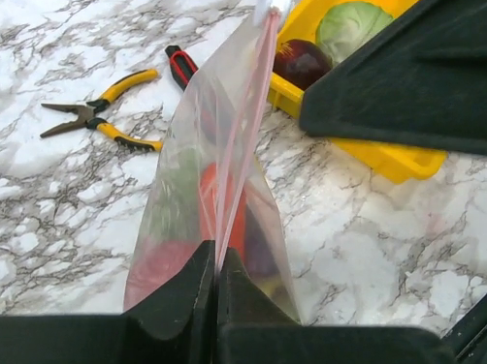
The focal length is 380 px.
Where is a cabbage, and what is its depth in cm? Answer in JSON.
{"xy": [350, 24], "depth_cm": 44.3}
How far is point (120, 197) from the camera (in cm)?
44.1
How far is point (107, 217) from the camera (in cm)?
43.2
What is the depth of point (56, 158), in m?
0.45
